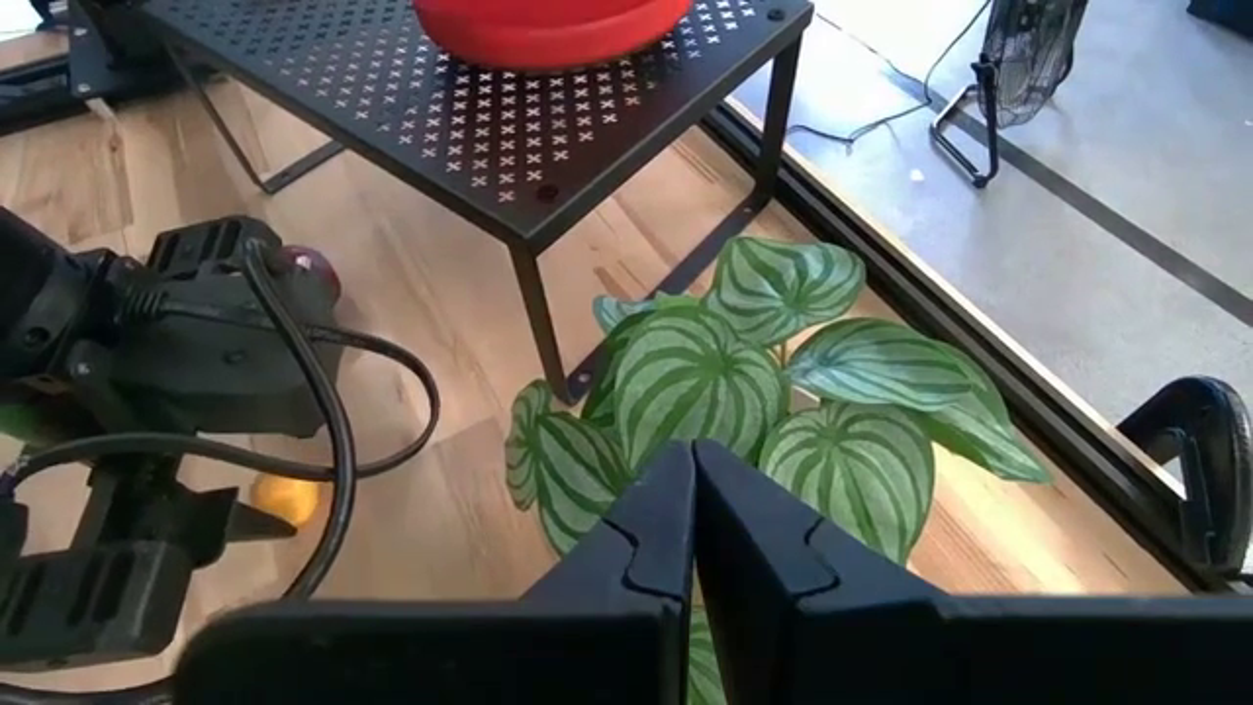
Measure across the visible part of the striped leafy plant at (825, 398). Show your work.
True size ≈ 18.7 cm
Endpoints: (520, 392), (1004, 403)
Apparent size = √((1004 - 520)² + (403 - 392)²) = 484 px
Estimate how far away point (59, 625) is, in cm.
19.1
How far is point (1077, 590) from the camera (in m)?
0.285
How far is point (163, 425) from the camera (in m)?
0.222
